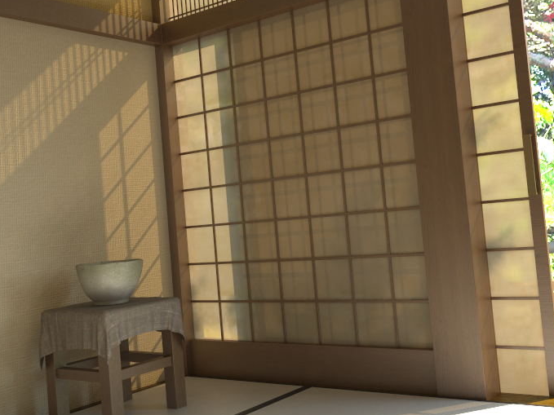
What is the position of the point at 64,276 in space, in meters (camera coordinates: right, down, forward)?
(-1.23, 0.40, 4.20)

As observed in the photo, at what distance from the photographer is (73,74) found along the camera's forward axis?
435cm

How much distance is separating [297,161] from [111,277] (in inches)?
51.2

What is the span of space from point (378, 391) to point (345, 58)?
187 cm

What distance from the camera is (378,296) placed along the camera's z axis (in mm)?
4056

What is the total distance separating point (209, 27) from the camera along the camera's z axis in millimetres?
4617

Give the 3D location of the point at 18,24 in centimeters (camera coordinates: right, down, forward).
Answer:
(-147, -104, 407)

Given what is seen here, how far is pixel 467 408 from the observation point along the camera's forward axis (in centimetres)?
347

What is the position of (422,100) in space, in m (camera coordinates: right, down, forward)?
(0.76, -0.56, 3.75)

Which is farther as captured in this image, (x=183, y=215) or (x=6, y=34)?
(x=183, y=215)

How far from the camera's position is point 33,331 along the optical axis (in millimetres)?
4013

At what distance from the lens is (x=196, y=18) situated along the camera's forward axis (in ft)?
15.4

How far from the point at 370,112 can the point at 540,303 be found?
53.2 inches

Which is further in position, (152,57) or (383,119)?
(152,57)

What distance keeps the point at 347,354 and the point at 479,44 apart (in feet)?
6.07

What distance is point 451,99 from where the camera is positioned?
12.0 feet

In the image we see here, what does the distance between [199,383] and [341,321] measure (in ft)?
3.31

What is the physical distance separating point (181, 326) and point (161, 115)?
1605mm

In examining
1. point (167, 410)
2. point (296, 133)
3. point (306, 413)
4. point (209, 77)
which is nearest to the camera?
point (306, 413)

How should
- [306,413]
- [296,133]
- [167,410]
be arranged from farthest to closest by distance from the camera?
1. [296,133]
2. [167,410]
3. [306,413]

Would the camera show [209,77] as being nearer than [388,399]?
No

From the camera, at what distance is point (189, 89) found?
486 cm

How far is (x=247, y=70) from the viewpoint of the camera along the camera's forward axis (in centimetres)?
456
